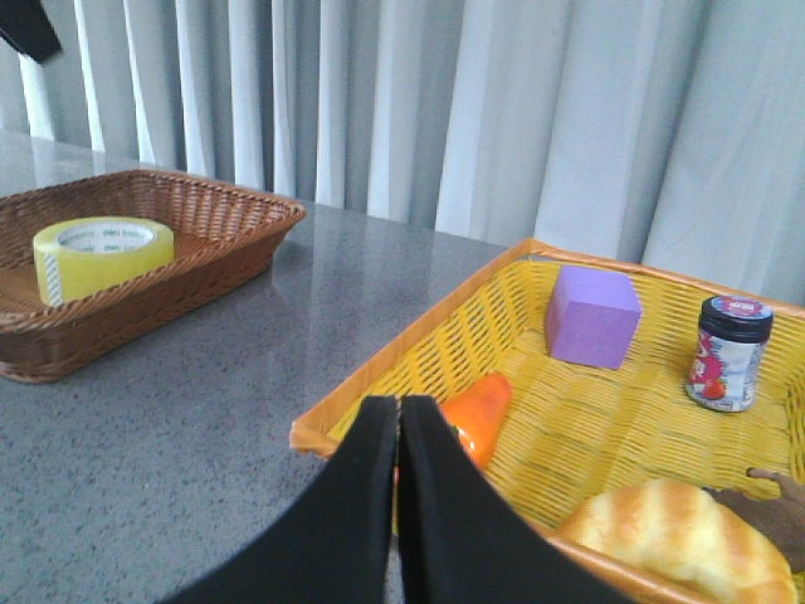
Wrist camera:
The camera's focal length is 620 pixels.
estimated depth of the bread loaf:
29.2 centimeters
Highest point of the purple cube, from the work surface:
7.0 centimeters
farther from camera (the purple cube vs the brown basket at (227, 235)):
the brown basket
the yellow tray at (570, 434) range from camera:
43.1 centimeters
